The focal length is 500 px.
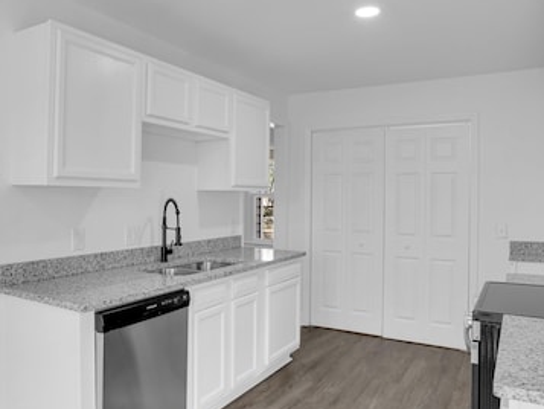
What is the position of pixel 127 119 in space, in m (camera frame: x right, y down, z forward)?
(-0.79, -0.46, 2.64)

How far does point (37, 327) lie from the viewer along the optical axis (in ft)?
7.21

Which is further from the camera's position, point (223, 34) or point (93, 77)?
point (223, 34)

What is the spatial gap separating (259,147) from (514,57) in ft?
6.72

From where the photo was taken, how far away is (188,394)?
9.02ft

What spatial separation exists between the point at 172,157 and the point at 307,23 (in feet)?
4.27

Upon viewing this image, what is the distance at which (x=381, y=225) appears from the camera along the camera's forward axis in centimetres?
494

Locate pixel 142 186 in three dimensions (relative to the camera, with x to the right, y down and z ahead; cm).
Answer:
(-88, -12, 327)

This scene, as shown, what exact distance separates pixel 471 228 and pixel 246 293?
7.64 feet

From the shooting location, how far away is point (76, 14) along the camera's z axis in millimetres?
2712

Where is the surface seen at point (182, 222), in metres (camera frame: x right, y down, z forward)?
(-0.68, 0.13, 3.68)

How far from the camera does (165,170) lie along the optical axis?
3492 millimetres

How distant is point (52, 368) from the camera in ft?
7.03

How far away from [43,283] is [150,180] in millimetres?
1107

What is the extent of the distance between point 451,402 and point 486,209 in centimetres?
179

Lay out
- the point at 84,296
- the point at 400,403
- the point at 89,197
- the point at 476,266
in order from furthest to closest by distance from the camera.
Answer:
the point at 476,266 > the point at 400,403 > the point at 89,197 > the point at 84,296

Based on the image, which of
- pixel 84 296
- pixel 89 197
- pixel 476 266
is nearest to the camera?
pixel 84 296

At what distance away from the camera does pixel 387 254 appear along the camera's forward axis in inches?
194

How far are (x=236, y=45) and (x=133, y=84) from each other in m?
1.13

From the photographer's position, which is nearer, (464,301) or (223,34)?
(223,34)

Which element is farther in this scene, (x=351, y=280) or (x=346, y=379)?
(x=351, y=280)

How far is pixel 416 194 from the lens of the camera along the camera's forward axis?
189 inches

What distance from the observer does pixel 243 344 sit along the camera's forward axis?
329cm
